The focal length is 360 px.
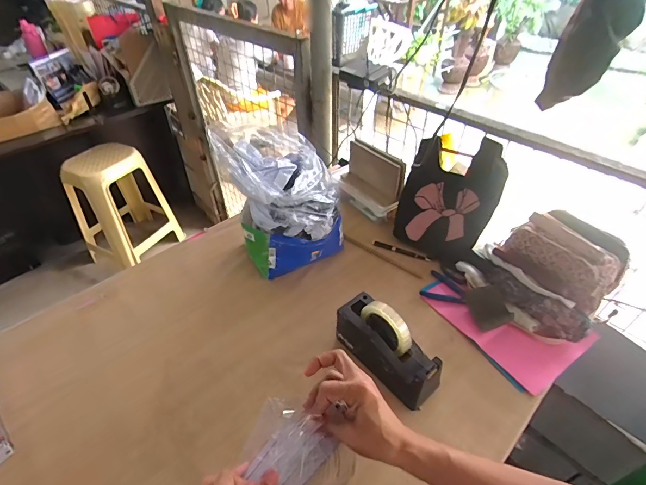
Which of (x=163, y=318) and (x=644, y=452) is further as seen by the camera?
(x=644, y=452)

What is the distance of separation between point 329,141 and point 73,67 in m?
1.85

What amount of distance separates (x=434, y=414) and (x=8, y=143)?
2.31 m

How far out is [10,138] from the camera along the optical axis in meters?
1.83

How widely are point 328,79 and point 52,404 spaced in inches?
41.20

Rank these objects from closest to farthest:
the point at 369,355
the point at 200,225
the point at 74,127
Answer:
the point at 369,355 < the point at 74,127 < the point at 200,225

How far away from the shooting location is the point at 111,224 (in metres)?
2.00

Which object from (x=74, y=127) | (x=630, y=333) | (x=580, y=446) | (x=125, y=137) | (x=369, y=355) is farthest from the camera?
(x=125, y=137)

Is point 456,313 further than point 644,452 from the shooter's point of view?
No

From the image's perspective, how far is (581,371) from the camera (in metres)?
0.99

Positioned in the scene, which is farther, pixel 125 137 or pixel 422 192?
pixel 125 137

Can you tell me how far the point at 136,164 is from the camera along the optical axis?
206.3 cm

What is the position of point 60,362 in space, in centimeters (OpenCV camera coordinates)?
(-52.1, 23.9, 71.2)

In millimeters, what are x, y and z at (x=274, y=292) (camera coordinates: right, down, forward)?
(-115, 117, 845)

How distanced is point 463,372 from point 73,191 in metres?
2.23

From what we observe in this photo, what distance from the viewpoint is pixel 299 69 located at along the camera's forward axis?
1.08 meters

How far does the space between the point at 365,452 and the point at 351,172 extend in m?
0.85

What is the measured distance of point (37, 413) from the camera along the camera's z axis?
644mm

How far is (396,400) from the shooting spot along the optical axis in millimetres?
640

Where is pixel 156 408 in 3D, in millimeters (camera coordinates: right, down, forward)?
(-315, 314, 678)

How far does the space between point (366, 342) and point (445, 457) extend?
290 mm

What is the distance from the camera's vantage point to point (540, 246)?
0.77 meters

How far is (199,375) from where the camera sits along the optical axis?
0.71 m
